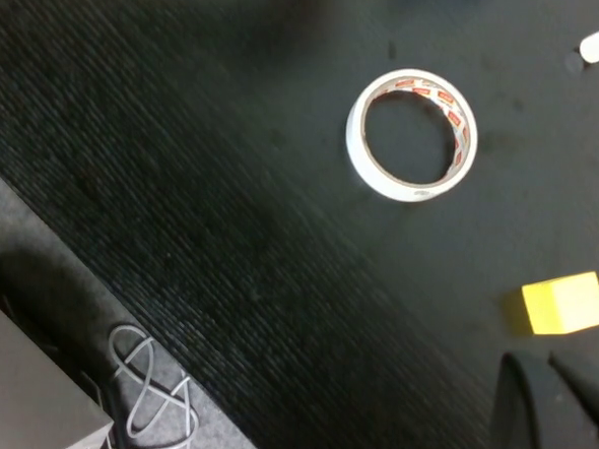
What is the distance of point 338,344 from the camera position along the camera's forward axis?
1.408ft

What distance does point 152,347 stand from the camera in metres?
1.148

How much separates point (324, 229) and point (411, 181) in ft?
0.261

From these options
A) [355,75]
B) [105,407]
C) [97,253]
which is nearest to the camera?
[97,253]

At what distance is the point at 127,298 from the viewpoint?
0.399 meters

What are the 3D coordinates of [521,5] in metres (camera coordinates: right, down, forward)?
(0.184, -0.182, 0.515)

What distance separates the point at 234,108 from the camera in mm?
441

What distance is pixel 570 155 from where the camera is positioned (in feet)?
1.646

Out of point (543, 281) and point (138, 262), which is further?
point (543, 281)

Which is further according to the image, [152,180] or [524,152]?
[524,152]

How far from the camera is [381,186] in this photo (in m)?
0.447

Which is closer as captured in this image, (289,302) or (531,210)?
(289,302)

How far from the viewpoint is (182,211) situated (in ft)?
1.376

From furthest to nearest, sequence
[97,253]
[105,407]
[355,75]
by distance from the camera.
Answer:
[105,407] → [355,75] → [97,253]

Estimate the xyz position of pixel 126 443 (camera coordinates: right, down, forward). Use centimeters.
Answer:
(-31.2, 39.5, 110.9)

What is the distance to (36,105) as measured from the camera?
0.410 m

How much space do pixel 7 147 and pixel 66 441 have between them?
496 millimetres

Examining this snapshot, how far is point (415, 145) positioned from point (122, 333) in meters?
0.825

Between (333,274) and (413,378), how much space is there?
9.3 cm

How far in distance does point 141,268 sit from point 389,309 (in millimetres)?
176

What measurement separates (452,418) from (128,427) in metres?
0.837

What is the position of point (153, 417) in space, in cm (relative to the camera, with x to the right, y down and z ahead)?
(-27.0, 35.7, 113.9)

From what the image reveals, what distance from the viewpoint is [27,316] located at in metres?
1.099
